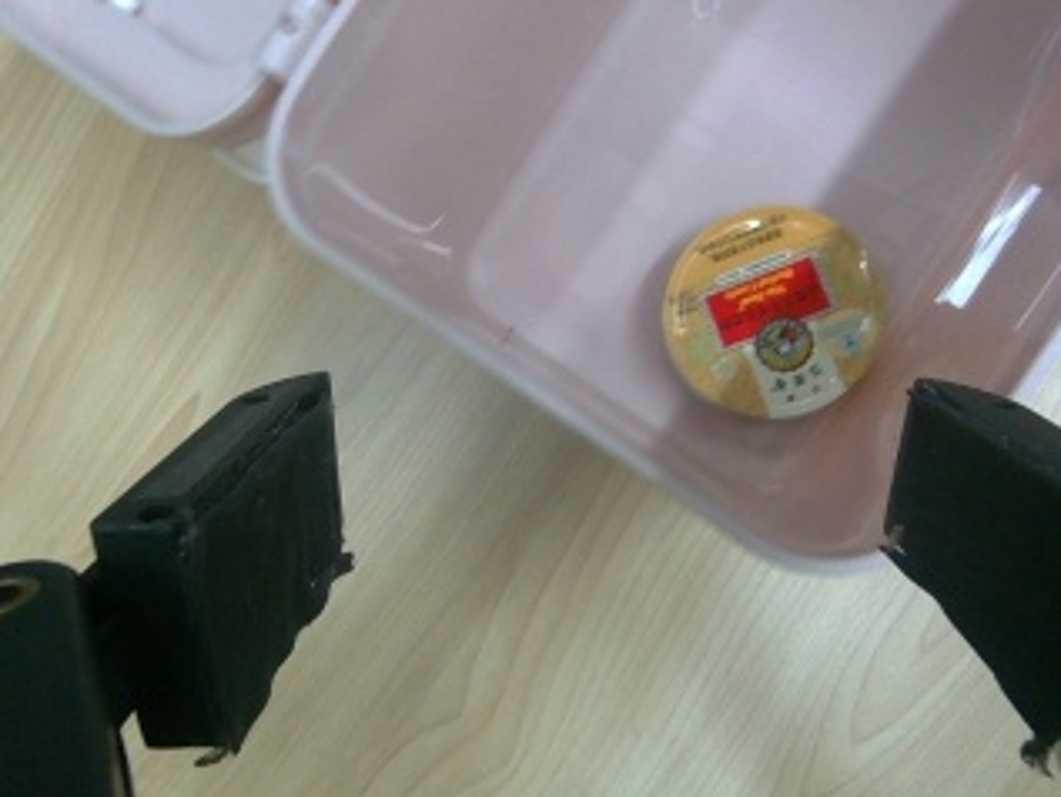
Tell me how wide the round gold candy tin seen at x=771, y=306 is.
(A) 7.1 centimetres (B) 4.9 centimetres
A
